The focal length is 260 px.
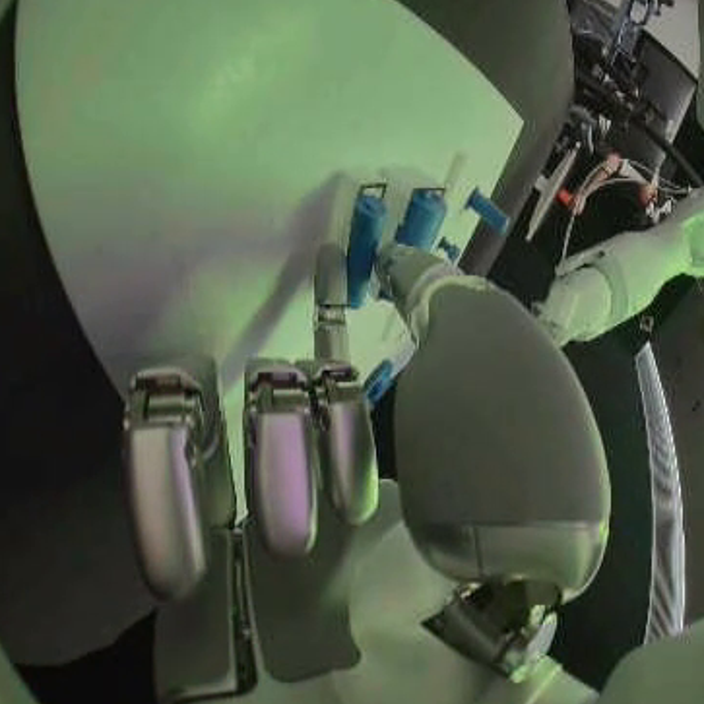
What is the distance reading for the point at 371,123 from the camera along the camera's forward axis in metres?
0.101

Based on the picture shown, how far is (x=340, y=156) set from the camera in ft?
0.336

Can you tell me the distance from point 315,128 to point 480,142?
0.563ft

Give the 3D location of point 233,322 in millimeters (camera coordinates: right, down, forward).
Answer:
(-56, -10, 117)

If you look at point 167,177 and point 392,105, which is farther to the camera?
point 392,105

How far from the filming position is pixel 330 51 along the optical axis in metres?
0.068

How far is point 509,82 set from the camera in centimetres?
15.1

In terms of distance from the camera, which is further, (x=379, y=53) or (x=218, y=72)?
(x=379, y=53)

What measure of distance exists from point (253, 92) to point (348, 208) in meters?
0.067

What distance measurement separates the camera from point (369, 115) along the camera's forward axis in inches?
3.84

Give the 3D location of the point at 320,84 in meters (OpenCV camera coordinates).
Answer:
(-0.013, -0.077, 0.075)

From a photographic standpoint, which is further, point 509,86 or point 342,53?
point 509,86

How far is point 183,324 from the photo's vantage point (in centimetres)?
9.6

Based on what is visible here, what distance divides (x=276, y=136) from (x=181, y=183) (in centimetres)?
3.5

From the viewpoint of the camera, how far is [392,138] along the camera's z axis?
0.379 feet

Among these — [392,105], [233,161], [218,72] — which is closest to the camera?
[218,72]

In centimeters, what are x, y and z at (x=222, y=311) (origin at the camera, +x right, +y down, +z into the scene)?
(-5.7, -1.4, 10.8)

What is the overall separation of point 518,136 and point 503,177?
5.1 centimetres

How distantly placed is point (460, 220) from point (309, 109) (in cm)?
21.3

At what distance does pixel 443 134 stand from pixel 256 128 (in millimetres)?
126

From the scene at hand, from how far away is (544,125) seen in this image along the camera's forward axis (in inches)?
11.39

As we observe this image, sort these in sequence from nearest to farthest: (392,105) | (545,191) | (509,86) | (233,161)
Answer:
(233,161)
(392,105)
(509,86)
(545,191)

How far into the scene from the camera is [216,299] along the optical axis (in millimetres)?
102
